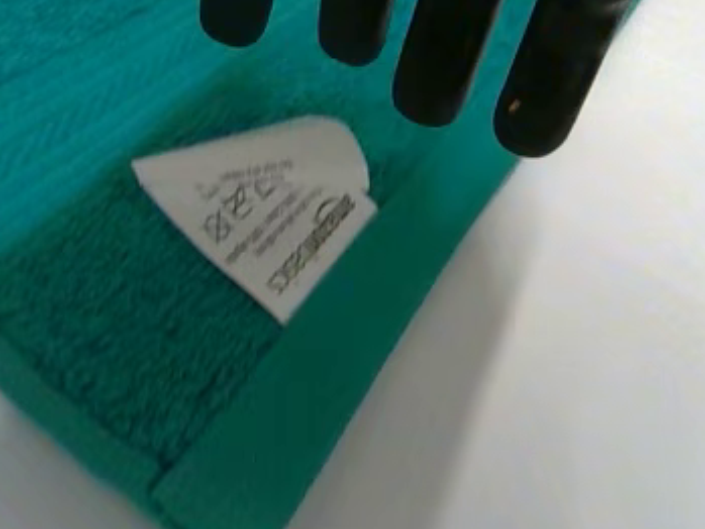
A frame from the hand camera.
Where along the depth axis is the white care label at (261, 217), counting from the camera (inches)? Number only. 8.0
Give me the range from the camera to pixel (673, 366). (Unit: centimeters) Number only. 23.0
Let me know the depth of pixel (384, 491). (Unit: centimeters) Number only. 17.7
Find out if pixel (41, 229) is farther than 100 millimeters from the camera yes
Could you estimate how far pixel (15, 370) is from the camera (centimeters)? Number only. 15.7
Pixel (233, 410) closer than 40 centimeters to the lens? yes
